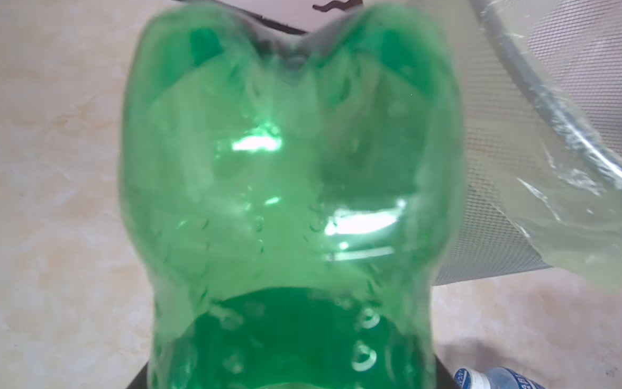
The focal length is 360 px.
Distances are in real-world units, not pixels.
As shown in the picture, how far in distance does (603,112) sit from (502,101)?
0.25m

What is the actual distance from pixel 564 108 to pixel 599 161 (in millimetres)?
28

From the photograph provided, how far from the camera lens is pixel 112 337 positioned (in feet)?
1.02

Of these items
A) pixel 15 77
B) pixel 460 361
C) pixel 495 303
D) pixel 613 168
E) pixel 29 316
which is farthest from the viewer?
pixel 495 303

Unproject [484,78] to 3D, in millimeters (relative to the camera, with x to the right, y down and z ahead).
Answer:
(93, -60, 195)

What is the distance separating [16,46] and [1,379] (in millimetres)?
307

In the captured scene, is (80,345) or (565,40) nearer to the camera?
(80,345)

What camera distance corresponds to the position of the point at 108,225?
33.6cm

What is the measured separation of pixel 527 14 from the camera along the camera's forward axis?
348 millimetres

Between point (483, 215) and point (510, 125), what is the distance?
0.263ft

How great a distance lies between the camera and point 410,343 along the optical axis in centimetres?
9.4

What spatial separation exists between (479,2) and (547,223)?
12.2cm

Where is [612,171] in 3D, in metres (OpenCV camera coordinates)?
(0.139, -0.011, 0.174)

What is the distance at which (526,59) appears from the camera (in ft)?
0.58

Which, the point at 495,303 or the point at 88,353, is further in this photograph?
the point at 495,303

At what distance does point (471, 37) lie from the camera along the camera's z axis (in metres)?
0.20

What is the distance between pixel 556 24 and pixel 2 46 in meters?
0.57

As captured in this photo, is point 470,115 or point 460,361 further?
point 460,361

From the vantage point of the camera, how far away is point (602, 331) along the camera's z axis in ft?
1.77

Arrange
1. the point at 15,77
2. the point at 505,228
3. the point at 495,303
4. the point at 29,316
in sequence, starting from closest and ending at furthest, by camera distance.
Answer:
the point at 505,228 < the point at 29,316 < the point at 15,77 < the point at 495,303

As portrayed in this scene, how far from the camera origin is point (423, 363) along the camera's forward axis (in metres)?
0.09

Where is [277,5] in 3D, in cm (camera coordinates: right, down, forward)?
(-5.2, -27.5, 52.4)

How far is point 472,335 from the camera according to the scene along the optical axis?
0.46 metres
